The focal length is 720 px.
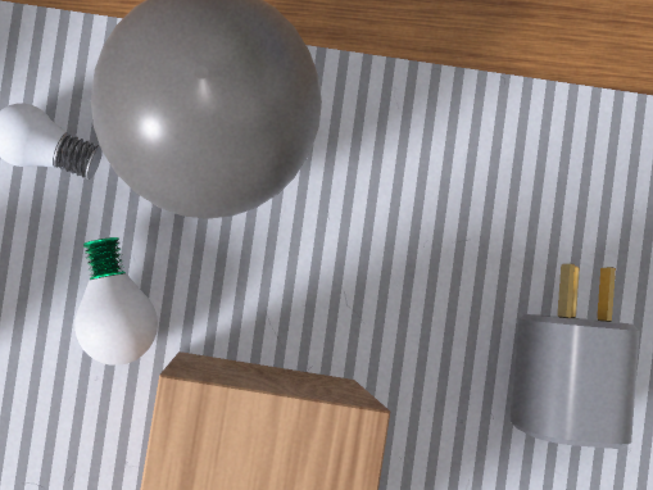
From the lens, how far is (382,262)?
0.818ft

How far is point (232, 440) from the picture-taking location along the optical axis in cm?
18.2

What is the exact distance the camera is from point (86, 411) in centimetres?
23.5

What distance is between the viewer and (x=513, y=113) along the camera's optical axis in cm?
25.7

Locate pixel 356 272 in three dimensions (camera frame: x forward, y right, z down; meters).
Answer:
(0.248, 0.010, 0.009)

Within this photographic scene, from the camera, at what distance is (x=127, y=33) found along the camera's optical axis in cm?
18.6

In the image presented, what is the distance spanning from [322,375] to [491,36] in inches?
5.16

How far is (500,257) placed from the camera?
254 millimetres

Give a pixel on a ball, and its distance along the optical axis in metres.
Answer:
(205, 100), 0.179 metres

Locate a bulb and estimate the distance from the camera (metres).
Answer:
[113, 309], 0.214 metres

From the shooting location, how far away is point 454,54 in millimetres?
258

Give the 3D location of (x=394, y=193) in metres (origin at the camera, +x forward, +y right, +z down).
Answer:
(0.251, 0.023, -0.018)

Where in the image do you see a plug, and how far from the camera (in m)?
[576, 371], 0.221 m

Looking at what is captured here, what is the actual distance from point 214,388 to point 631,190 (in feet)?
0.538

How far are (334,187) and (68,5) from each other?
11.0 cm

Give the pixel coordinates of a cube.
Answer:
[258,467]

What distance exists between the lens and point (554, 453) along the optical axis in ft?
0.831
